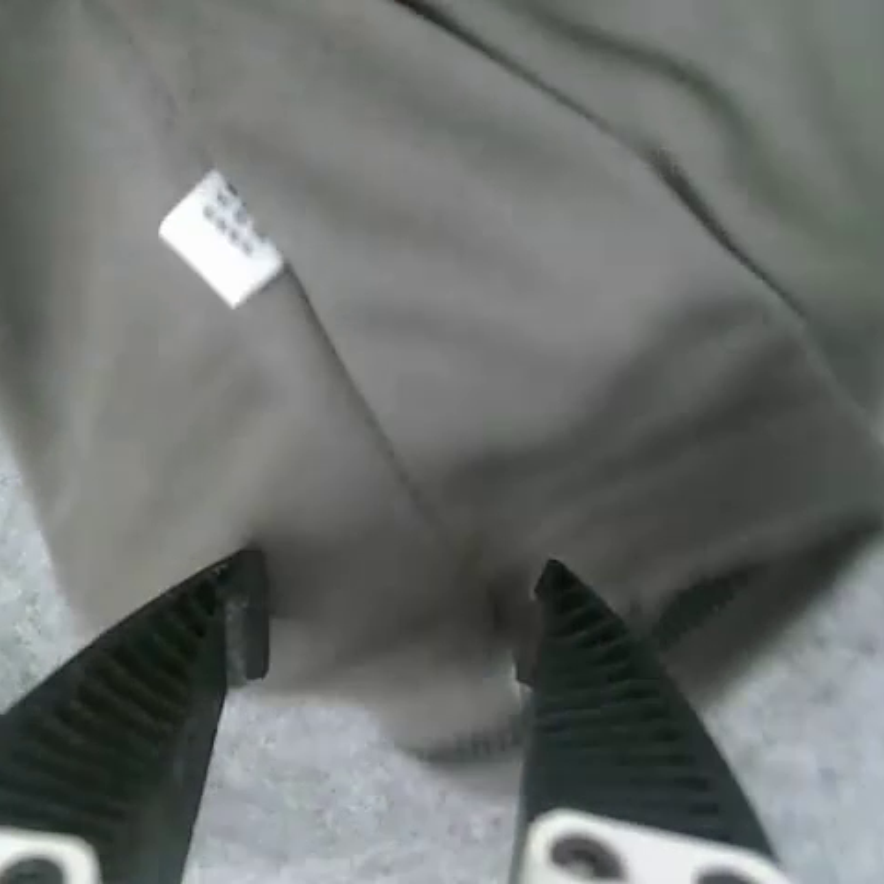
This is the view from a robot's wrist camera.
**Estimate depth: the small white tag at pixel (218, 238). No need to be exact. Use a full sentence.**
In camera coordinates, the small white tag at pixel (218, 238) has a depth of 6 inches.

